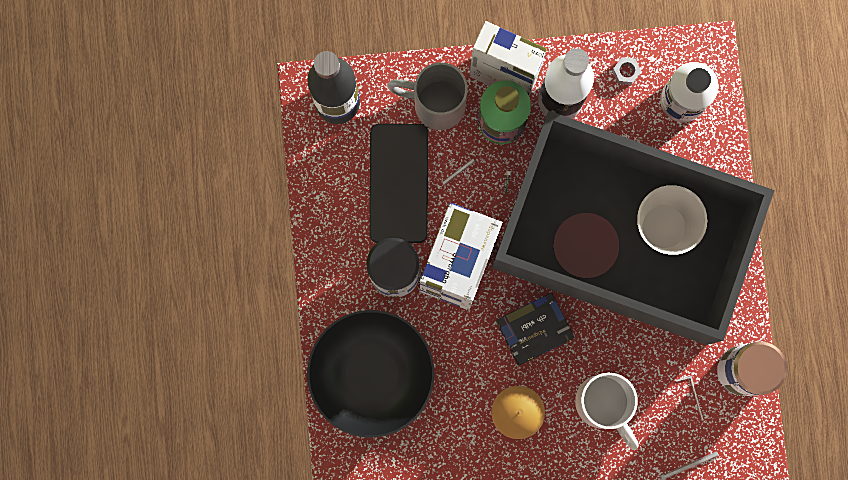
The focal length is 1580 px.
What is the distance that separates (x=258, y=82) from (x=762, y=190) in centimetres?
131.6

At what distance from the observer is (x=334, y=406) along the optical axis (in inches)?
80.56

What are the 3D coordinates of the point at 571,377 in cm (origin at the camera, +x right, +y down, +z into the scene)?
(19.3, 18.0, 207.0)

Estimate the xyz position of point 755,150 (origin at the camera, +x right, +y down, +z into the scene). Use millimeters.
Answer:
(634, -171, 3017)

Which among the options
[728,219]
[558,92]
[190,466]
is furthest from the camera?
[190,466]

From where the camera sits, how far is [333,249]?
209.0 centimetres

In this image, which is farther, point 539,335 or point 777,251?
point 777,251

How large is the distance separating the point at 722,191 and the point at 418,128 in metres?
0.407

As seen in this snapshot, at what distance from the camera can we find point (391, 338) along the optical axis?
81.31 inches

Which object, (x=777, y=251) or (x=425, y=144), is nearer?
(x=425, y=144)

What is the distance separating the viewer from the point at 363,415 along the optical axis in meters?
2.053

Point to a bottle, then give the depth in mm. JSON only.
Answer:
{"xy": [503, 112], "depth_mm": 1978}

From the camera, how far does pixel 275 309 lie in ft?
9.797

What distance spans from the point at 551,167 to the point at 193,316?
110.0cm

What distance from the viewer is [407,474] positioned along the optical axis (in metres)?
2.056

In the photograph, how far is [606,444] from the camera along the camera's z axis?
206.0cm

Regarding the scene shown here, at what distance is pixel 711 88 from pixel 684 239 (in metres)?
0.203

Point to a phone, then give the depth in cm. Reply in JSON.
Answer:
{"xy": [398, 182], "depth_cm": 209.2}

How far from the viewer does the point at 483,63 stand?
2.006 metres
